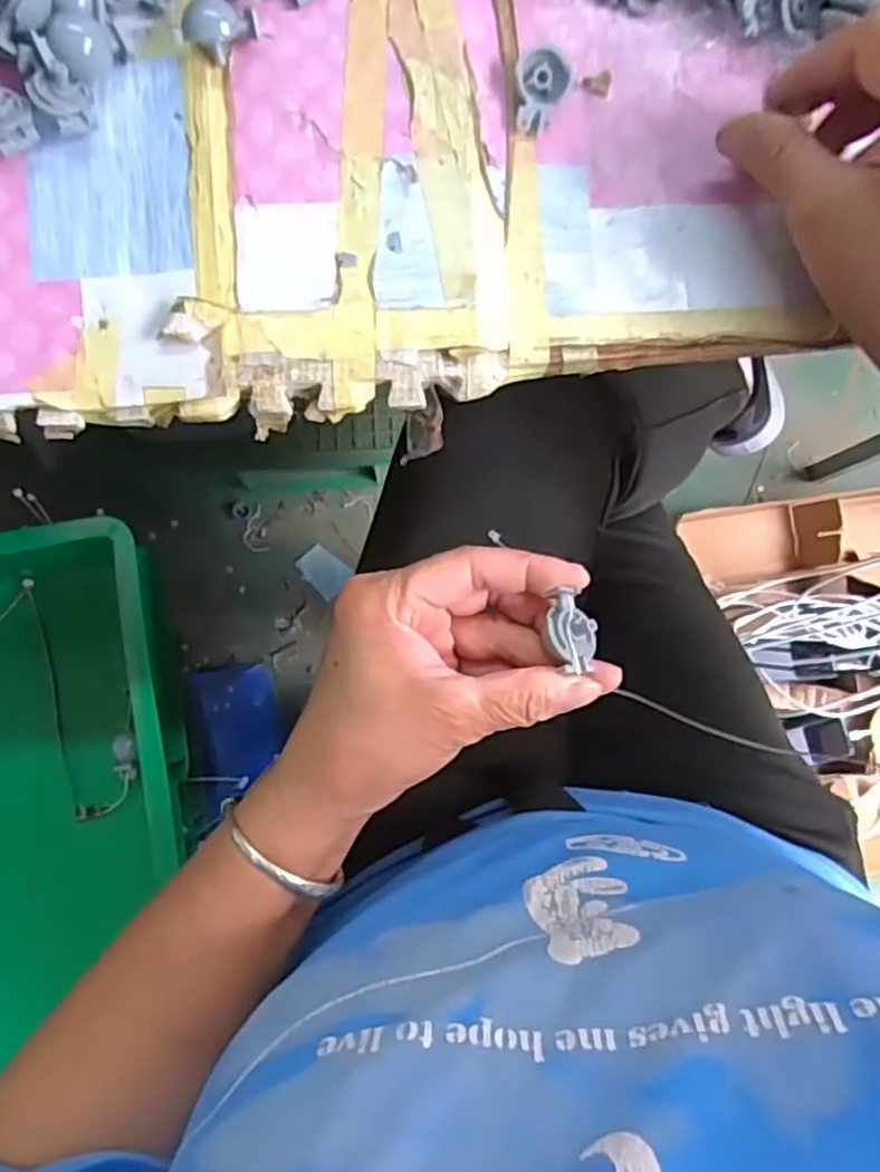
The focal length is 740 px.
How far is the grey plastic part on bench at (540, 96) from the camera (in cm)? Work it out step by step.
Edges: (534, 48), (535, 135)
Actual span: about 3.8 cm
Span in pixels = sqrt((535 - 534)^2 + (135 - 48)^2) = 87 px
Distance from the camera = focal length * actual span / span in pixels = 740 * 3.8 / 87 = 32.3 cm
